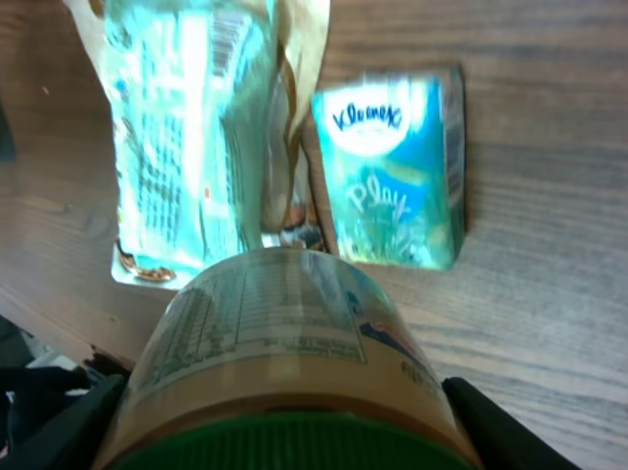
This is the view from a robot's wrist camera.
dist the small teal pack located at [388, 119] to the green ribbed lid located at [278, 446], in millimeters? ~126 millimeters.
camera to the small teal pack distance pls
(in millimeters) ~156 millimeters.
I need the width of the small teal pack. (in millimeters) ~53 millimeters.
